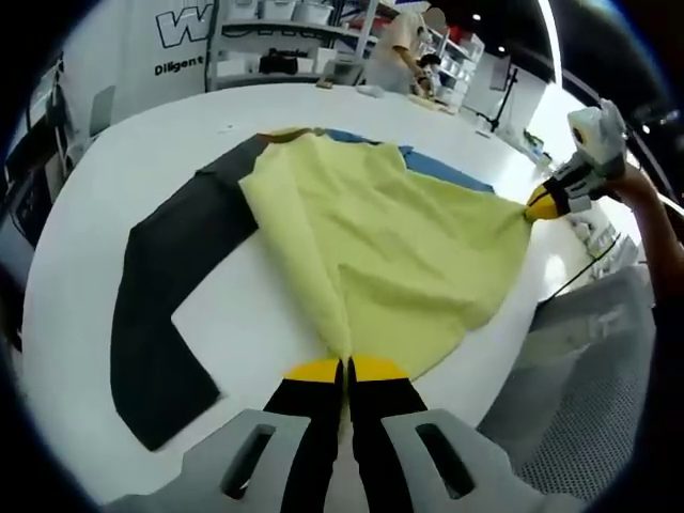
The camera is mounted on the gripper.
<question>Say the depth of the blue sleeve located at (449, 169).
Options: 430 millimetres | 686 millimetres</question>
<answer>430 millimetres</answer>
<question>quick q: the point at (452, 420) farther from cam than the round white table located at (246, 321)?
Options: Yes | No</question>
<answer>No</answer>
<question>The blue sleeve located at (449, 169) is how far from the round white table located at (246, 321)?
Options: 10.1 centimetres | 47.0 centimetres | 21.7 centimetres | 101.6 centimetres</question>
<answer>47.0 centimetres</answer>
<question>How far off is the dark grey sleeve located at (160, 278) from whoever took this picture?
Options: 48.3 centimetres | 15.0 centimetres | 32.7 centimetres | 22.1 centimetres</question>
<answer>15.0 centimetres</answer>
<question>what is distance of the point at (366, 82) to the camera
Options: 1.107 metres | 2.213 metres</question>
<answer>1.107 metres</answer>
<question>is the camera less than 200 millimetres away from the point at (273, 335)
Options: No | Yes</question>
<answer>Yes</answer>
